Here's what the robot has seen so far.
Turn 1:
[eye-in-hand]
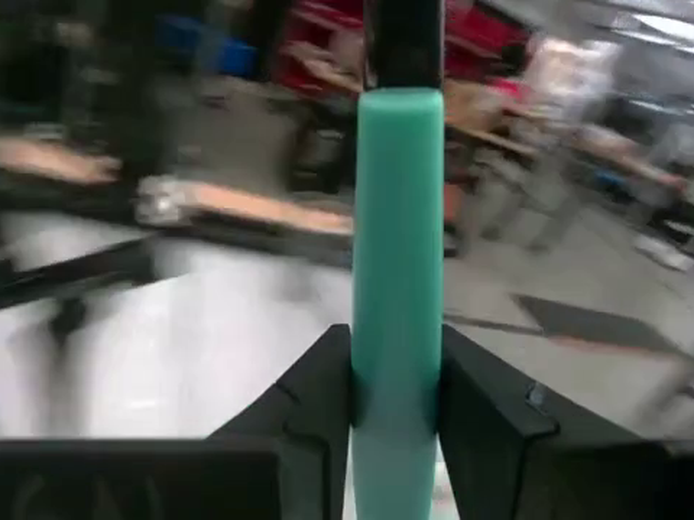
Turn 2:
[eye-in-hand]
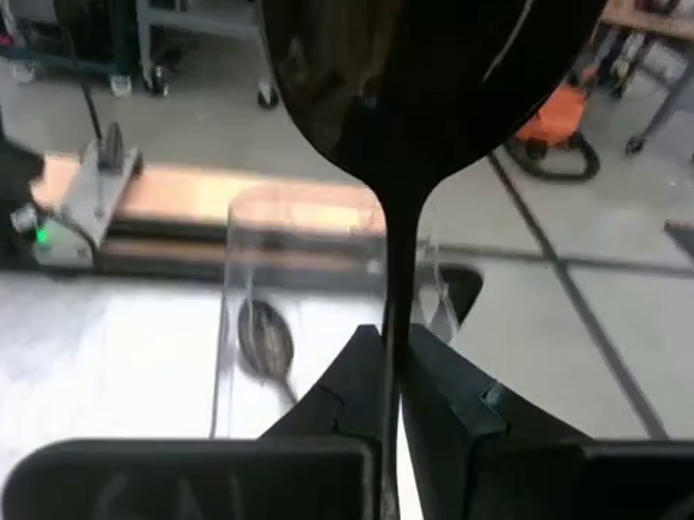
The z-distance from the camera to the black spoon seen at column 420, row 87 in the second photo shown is 0.08 m.
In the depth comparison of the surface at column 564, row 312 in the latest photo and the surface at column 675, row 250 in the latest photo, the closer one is the surface at column 564, row 312 in the latest photo.
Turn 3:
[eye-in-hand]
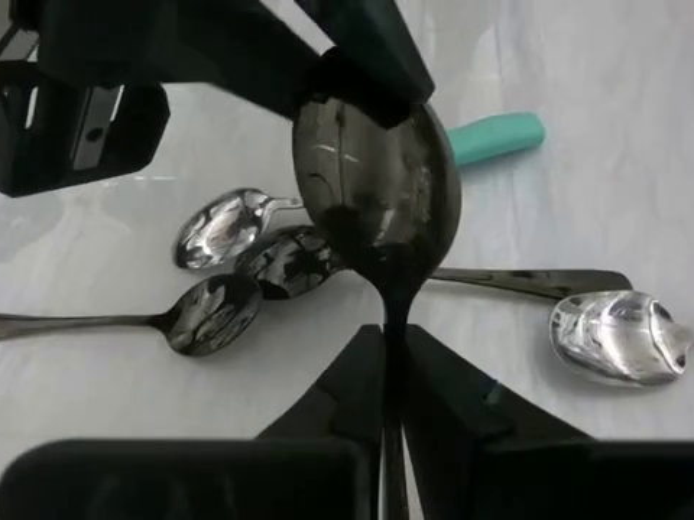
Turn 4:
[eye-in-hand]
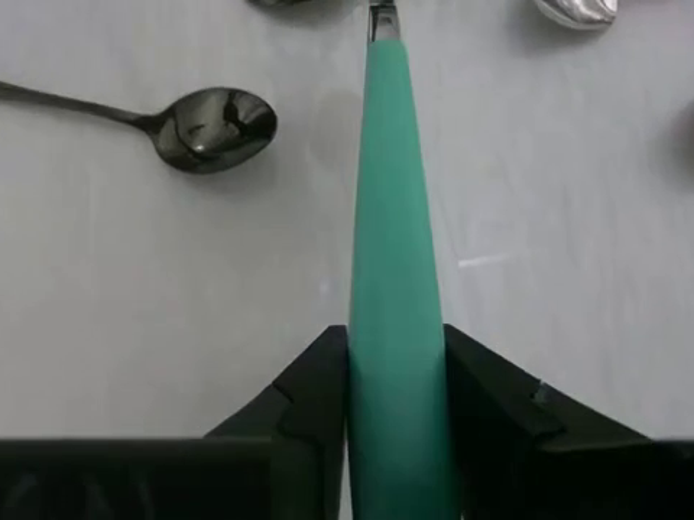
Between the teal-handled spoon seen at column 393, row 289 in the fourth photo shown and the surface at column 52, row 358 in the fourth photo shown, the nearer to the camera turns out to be the teal-handled spoon seen at column 393, row 289 in the fourth photo shown.
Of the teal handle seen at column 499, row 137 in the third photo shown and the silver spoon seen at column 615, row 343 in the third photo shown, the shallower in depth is the silver spoon.
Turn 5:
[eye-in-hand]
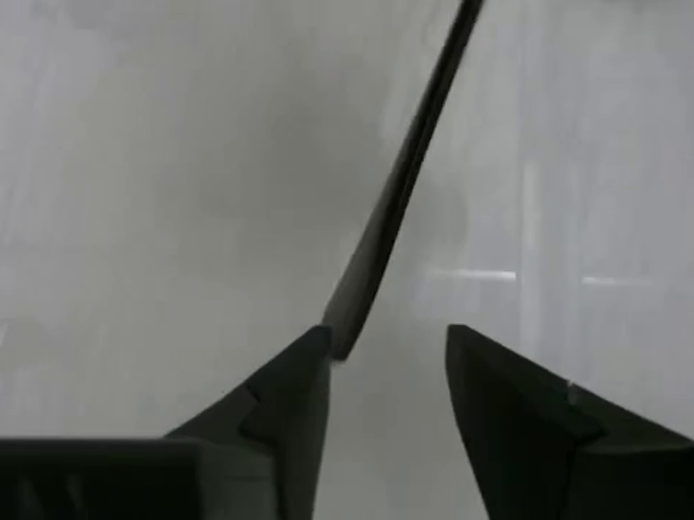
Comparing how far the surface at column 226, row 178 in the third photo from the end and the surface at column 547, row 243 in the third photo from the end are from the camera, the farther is the surface at column 226, row 178 in the third photo from the end.
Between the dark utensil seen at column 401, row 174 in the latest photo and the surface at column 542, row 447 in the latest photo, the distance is 0.14 m.
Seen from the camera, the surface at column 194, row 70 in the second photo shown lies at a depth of 2.62 m.
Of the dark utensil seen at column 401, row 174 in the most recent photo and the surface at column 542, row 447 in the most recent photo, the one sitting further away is the dark utensil seen at column 401, row 174 in the most recent photo.
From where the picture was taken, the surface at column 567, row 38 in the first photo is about 3.98 m away.
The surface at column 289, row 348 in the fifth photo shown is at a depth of 0.09 m.
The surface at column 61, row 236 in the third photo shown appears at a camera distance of 0.26 m.
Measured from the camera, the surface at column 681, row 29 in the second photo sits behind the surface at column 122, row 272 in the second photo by 2.26 m.
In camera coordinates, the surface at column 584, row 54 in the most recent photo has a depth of 0.18 m.
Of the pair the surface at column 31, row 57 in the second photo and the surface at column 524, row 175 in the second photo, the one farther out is the surface at column 524, row 175 in the second photo.
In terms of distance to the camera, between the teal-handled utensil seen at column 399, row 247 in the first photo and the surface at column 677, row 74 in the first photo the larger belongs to the surface at column 677, row 74 in the first photo.
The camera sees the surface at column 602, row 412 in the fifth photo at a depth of 0.06 m.
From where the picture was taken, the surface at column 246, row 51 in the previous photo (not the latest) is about 0.21 m away.
